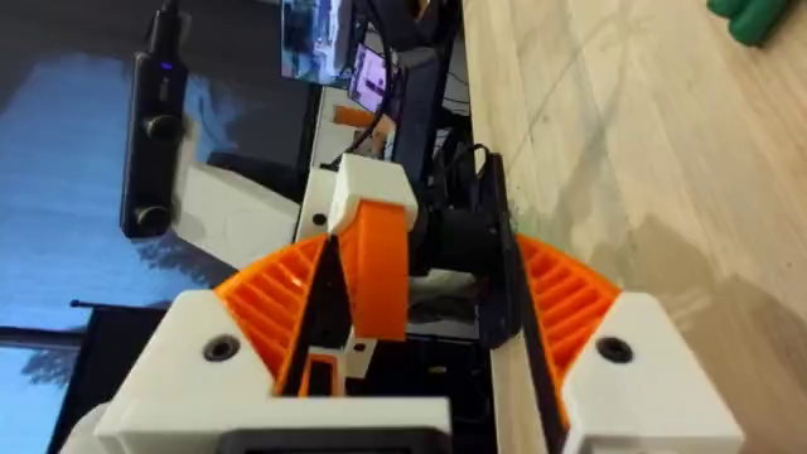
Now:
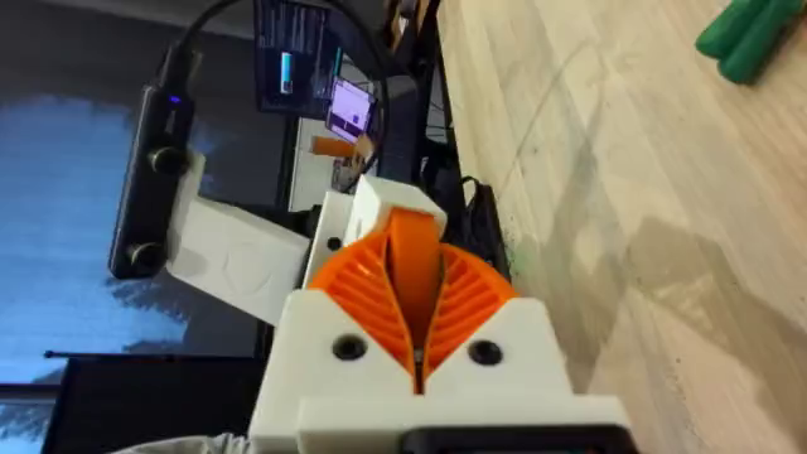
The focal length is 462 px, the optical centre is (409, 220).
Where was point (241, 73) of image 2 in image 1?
[267, 40]
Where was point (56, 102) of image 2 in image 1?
[87, 61]
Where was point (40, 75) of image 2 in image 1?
[73, 33]
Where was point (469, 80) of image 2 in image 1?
[488, 48]
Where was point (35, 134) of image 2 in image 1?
[67, 92]
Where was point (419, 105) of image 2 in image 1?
[438, 76]
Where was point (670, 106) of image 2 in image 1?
[679, 71]
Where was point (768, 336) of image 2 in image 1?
[752, 301]
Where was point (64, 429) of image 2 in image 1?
[87, 374]
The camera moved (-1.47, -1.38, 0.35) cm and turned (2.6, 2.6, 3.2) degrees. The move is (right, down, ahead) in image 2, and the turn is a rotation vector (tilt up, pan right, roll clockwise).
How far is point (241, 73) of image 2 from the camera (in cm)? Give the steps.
In image 1: (267, 40)
Lens distortion: small
With the camera's turn undone = (267, 40) rotated by (-2.6, -2.6, -3.2) degrees = (237, 70)
Shift in x = 237 - 241 = -4 px, too small to triangulate
Estimated depth ≈ 190.5 cm
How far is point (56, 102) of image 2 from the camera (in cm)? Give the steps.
In image 1: (87, 61)
Lens distortion: small
With the camera's turn undone = (87, 61) rotated by (-2.6, -2.6, -3.2) degrees = (52, 98)
Shift in x = 52 - 56 = -4 px, too small to triangulate
Estimated depth ≈ 168.0 cm
